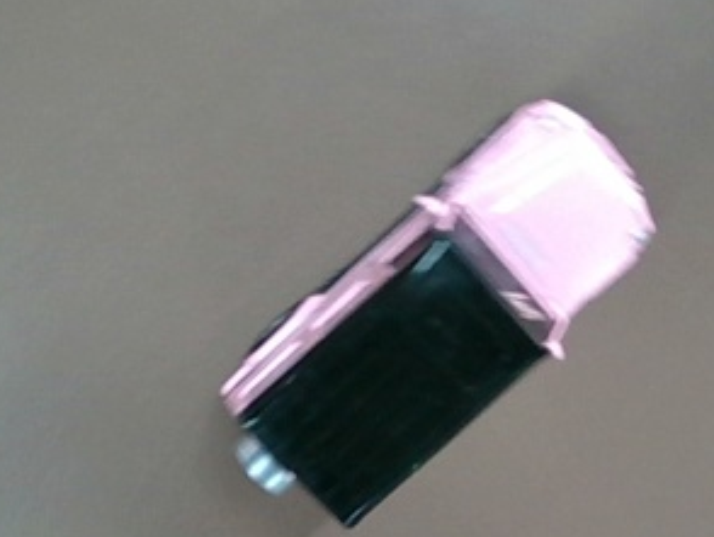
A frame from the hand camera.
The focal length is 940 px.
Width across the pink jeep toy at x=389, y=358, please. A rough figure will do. Approximately 5 cm.
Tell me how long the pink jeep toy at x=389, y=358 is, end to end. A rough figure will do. Probably 13 cm.
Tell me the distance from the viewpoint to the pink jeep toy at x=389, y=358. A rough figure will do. Estimated at 24 cm.
